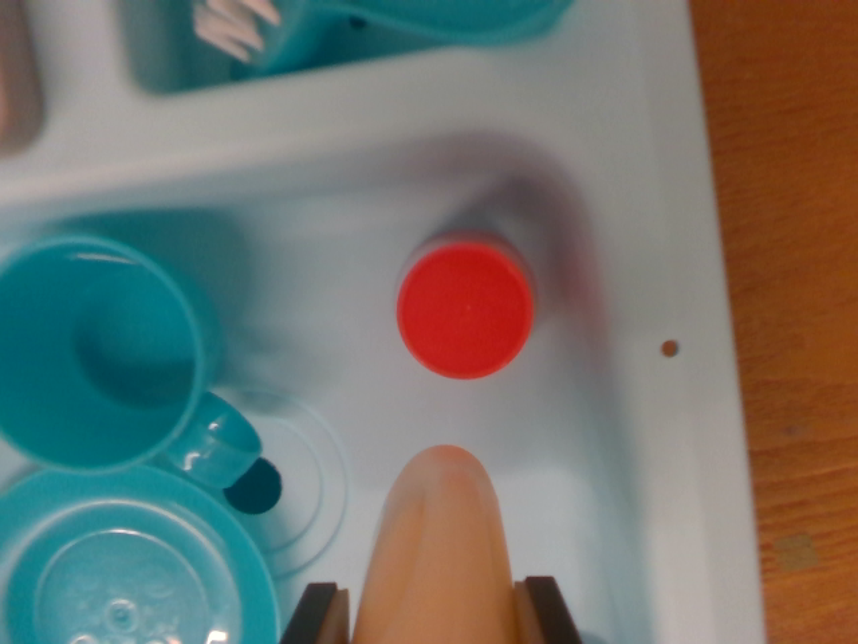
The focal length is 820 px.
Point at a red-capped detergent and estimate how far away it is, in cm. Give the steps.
Position in the image: (464, 311)
Endpoints: (396, 305), (532, 305)
Span in the image = 532 − 396 = 136 px
Physical span ≈ 3.0 cm
Depth = focal length × physical span ÷ span in the image = 820 × 3.0 ÷ 136 = 18.1 cm
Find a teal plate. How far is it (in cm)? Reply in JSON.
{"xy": [126, 569], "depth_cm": 24.5}
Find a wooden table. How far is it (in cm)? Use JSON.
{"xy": [791, 200], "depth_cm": 26.8}
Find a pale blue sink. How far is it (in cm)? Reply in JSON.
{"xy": [335, 215], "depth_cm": 23.3}
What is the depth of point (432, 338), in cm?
18.2
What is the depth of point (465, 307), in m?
0.181
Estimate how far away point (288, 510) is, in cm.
24.7
